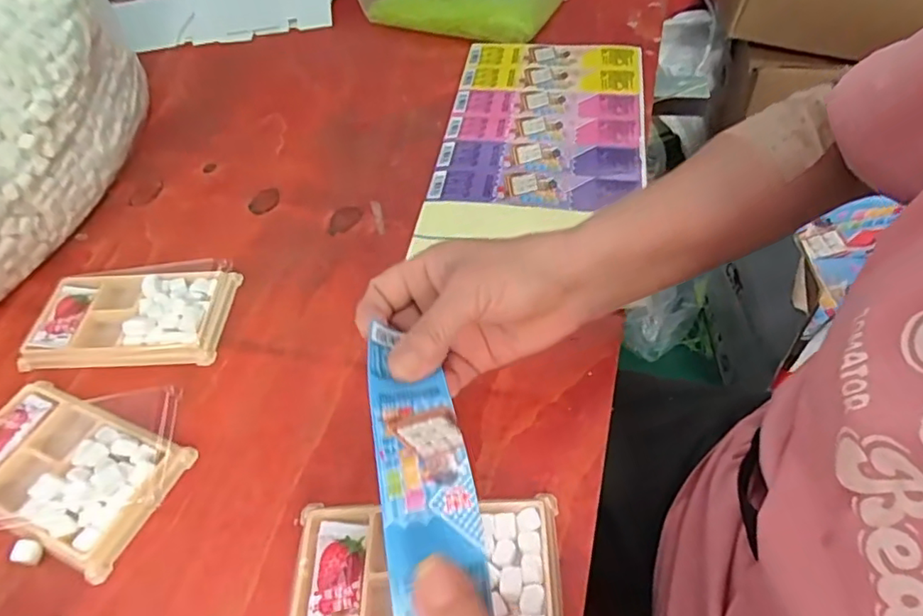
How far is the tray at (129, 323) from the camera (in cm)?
40.4
